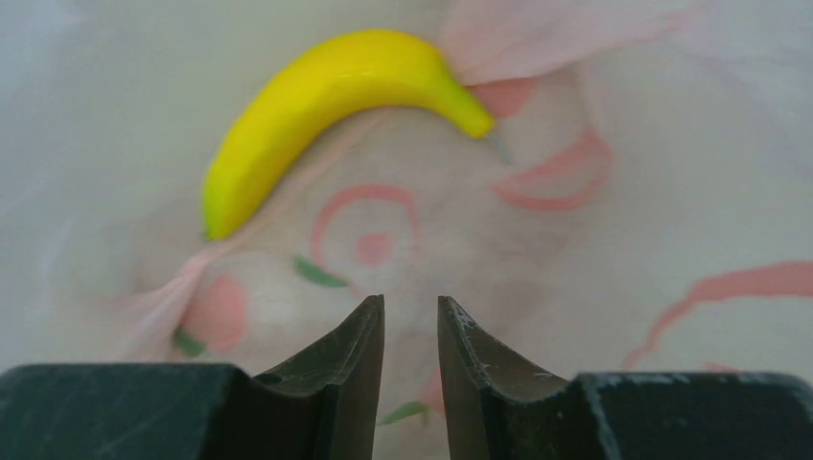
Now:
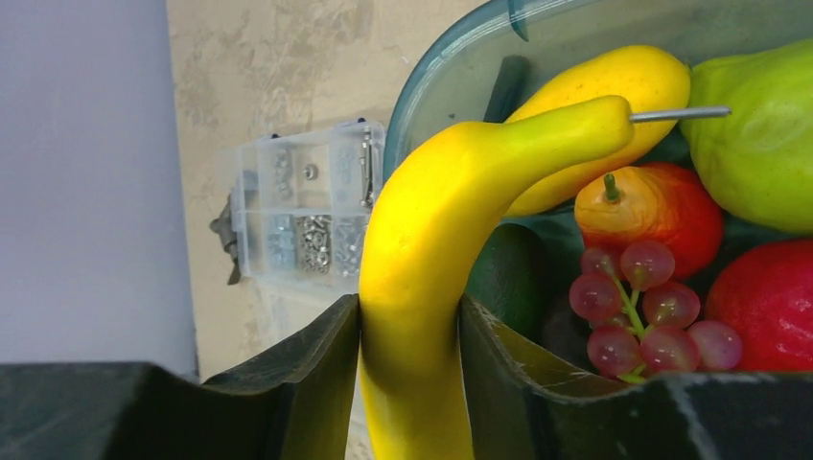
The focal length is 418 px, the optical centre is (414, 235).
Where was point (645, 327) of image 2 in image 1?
out of view
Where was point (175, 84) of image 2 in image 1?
out of view
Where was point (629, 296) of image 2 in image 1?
out of view
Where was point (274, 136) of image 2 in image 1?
out of view
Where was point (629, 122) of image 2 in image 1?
moved
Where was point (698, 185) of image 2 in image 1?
out of view
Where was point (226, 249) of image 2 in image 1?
out of view
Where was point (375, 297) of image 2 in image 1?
moved
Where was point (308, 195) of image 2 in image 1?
out of view
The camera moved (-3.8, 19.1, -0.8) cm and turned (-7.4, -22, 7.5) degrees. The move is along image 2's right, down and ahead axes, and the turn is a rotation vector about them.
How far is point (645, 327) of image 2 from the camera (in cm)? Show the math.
Same point in image 1: out of view, so can't triangulate
Depth ~ 15.7 cm
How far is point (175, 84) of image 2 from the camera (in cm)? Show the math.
Same point in image 1: out of view, so can't triangulate
Depth ~ 57.2 cm
